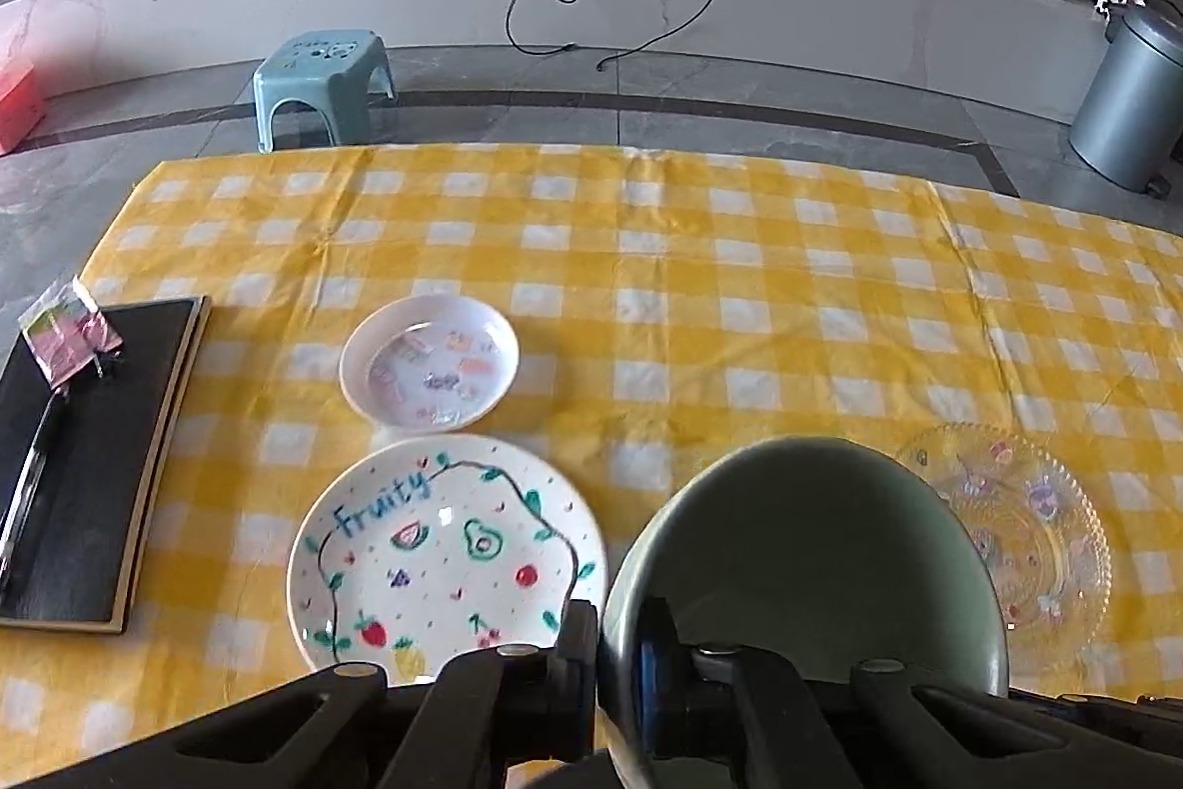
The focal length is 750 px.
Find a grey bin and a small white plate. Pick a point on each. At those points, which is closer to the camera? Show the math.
Grey bin: at (1137, 98), depth ≈ 120.7 cm
Small white plate: at (430, 363), depth ≈ 39.8 cm
Depths: 39.8 < 120.7
Closer: small white plate
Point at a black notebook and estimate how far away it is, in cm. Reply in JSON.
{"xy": [73, 473], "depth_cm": 31.7}
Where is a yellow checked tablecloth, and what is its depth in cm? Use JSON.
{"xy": [722, 253], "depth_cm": 47.2}
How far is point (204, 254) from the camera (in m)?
0.44
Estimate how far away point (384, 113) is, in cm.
123.0
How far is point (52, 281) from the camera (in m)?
0.96
